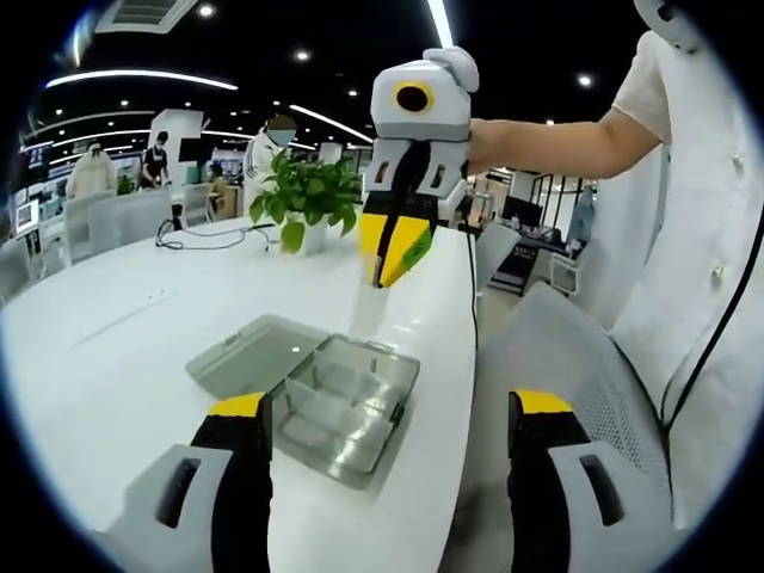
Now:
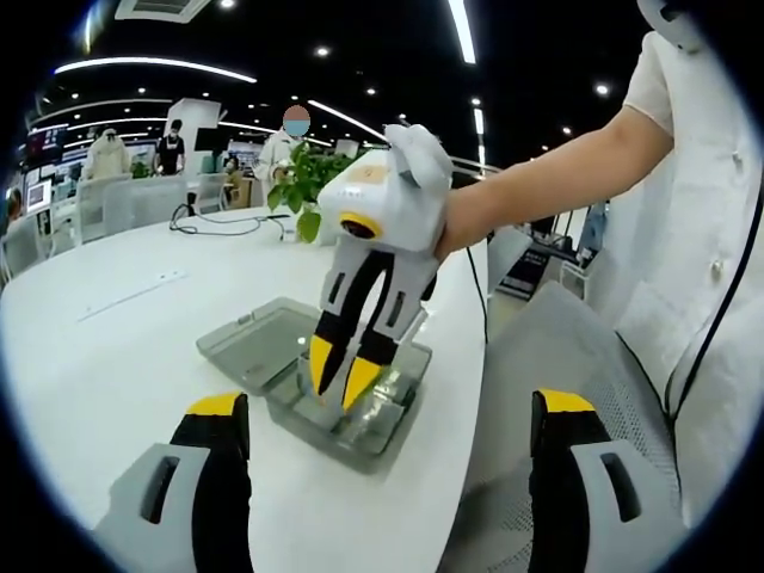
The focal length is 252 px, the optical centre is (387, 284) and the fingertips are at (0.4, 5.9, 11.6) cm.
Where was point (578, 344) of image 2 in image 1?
[570, 349]
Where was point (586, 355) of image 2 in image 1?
[579, 360]
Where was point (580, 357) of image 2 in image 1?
[573, 363]
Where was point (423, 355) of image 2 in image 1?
[411, 366]
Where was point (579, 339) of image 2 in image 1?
[571, 344]
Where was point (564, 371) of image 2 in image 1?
[555, 378]
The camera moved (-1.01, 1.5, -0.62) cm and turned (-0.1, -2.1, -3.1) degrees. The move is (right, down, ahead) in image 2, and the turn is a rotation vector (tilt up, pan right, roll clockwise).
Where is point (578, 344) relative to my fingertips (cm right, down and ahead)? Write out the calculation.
Match in image 1: (570, 349)
Lens distortion: too large to triangulate
Depth by eye ≈ 22.4 cm
Right of the camera ≈ 22.2 cm
Down from the camera ≈ 6.9 cm
Offset = (right, down, depth) − fingertips = (22.2, 6.9, 22.4) − (0.4, 5.9, 11.6) = (21.8, 1.0, 10.8) cm
Between the fingers? no
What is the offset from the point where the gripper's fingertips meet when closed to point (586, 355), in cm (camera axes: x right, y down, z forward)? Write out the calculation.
Match in image 1: (579, 360)
Lens distortion: too large to triangulate
Depth by eye ≈ 20.4 cm
Right of the camera ≈ 21.9 cm
Down from the camera ≈ 7.7 cm
Offset = (right, down, depth) − fingertips = (21.9, 7.7, 20.4) − (0.4, 5.9, 11.6) = (21.5, 1.8, 8.8) cm
Between the fingers? no
